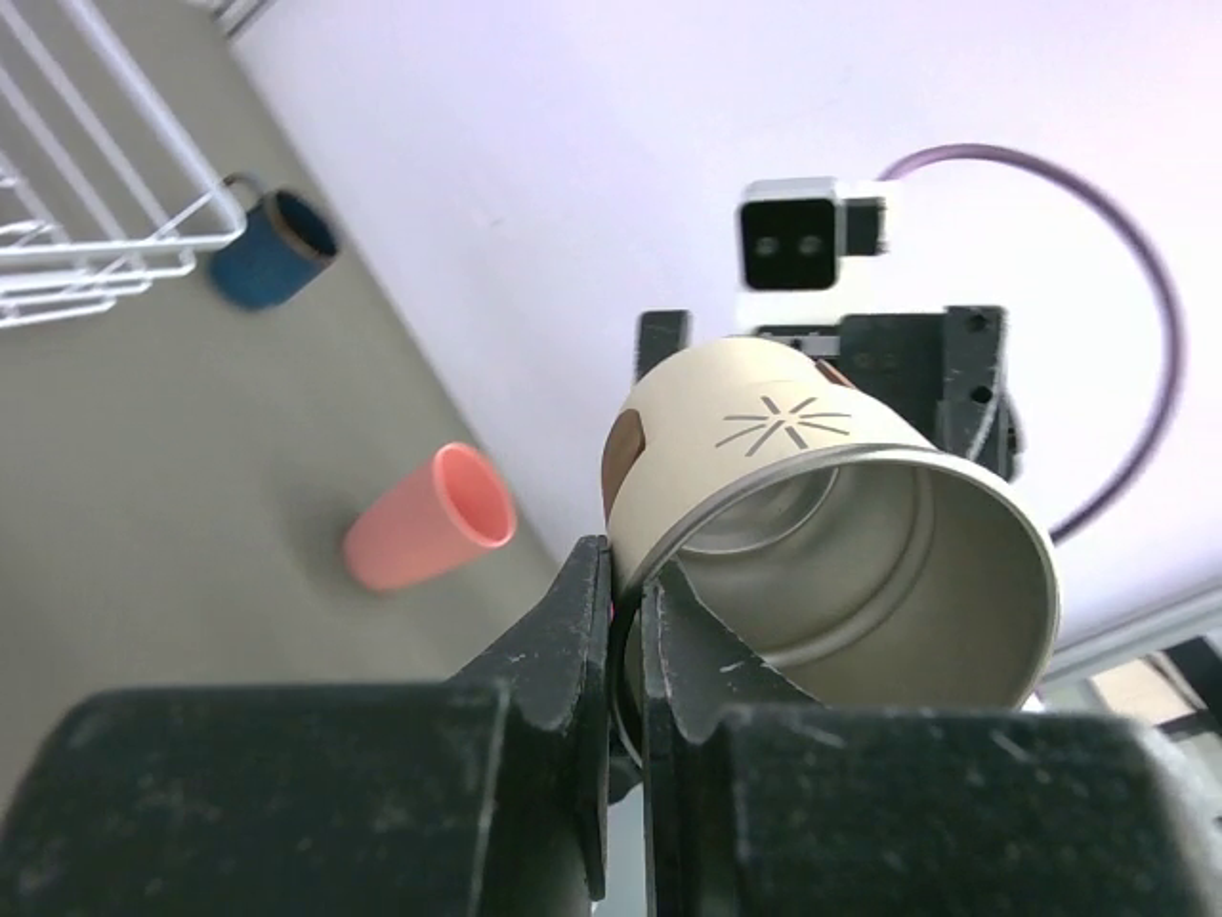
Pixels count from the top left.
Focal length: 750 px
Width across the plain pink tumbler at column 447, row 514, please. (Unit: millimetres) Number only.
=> 68
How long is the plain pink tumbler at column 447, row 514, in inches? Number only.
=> 4.8
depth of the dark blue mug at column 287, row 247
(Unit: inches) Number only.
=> 20.8
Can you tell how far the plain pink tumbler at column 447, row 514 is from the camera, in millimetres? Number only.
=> 481
